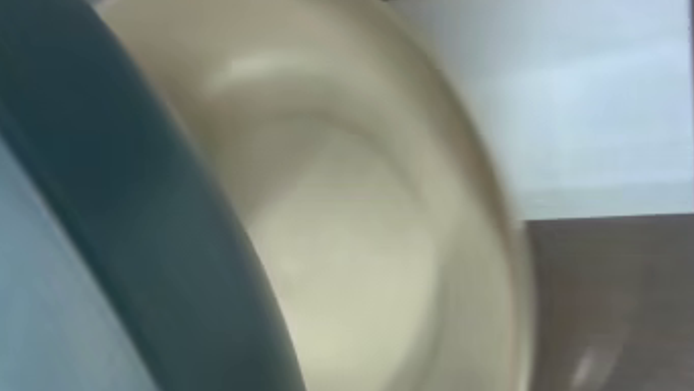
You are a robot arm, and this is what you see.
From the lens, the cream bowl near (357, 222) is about 22.2 cm away.
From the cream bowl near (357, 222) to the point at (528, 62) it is 7.2 cm.
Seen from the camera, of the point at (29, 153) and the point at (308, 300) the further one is the point at (308, 300).
